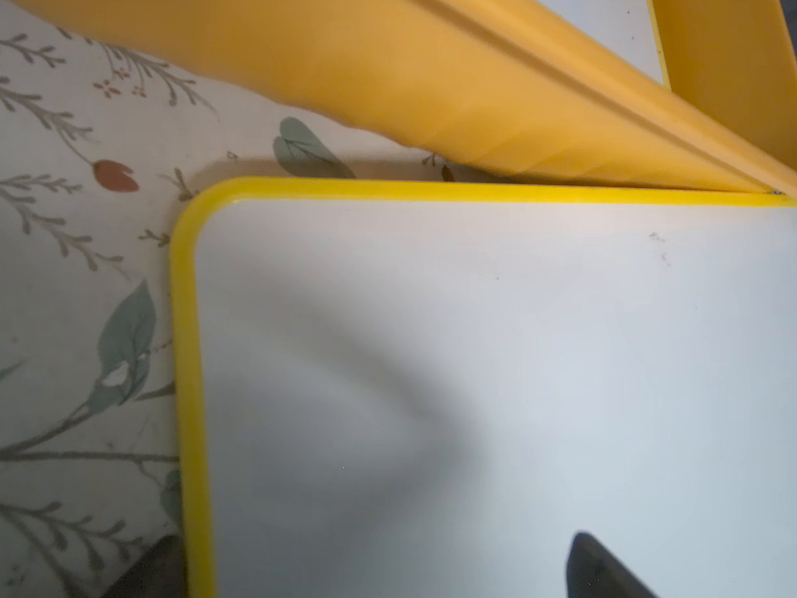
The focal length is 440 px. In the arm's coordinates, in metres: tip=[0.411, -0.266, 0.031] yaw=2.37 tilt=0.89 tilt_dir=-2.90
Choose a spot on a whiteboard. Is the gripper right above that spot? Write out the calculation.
Whiteboard: at (485, 379)
Where the gripper would land: (333, 540)
Offset right in the picture ≈ 0.040 m
Offset up in the picture ≈ 0.038 m
Picture right, in the arm's axes = (cos(yaw), sin(yaw)) = (cos(2.37), sin(2.37)) = (-0.717, 0.697)
Picture up, in the arm's axes = (-sin(yaw), cos(yaw)) = (-0.697, -0.717)
Move = offset right × picture right + offset up × picture up = 0.040 × (-0.717, 0.697) + 0.038 × (-0.697, -0.717) = (-0.055, 0.001) m
Target = tip + move = (0.411, -0.266) + (-0.055, 0.001) = (0.356, -0.265) m
Distance to move = √((-0.055)² + 0.001²) = 0.055 m
Lined up (within 0.02 m)? 0.055 ≥ 0.02, so no
